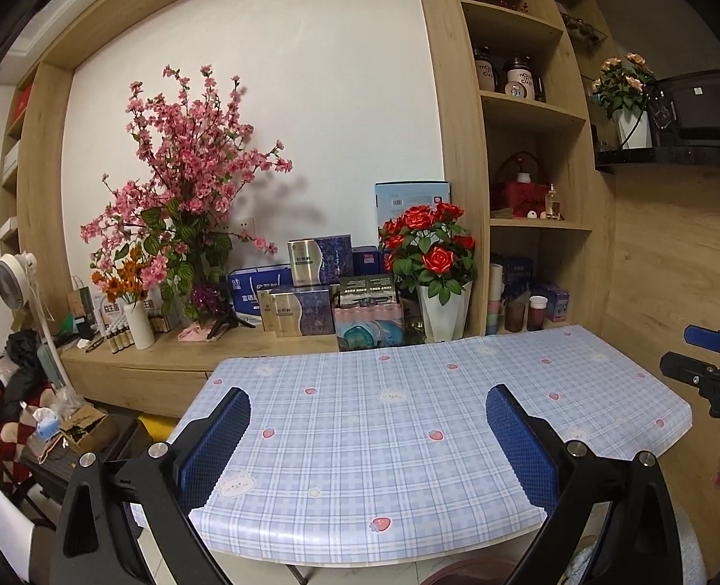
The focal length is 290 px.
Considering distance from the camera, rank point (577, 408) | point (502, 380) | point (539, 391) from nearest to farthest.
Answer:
point (577, 408), point (539, 391), point (502, 380)

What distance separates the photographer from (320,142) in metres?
1.020

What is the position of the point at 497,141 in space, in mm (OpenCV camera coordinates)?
(532, -598, 951)

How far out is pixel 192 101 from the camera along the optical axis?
3.030ft

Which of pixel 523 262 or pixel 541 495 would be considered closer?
pixel 541 495

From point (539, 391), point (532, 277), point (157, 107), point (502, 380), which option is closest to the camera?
point (539, 391)

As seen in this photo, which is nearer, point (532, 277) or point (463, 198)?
point (463, 198)

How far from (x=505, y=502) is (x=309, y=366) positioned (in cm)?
58.2

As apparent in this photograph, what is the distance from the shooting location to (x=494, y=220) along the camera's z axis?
729 millimetres

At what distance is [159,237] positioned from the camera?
34.52 inches

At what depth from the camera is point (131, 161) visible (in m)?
0.990

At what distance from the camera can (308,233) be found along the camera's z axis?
1.123 metres

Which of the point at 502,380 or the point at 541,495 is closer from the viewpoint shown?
the point at 541,495

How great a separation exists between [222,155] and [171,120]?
0.910ft

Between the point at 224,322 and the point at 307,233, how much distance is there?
48.8cm

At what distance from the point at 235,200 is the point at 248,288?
0.370 meters

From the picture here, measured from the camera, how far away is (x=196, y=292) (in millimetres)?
1028

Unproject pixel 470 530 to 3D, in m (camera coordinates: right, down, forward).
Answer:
(0.150, 0.326, 0.281)

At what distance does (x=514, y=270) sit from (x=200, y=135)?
134.0 cm

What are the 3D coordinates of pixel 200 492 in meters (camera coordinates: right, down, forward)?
(-0.049, 0.060, 0.064)

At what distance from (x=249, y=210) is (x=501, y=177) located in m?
0.996

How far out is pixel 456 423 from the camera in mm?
501

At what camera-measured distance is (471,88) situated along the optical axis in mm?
634
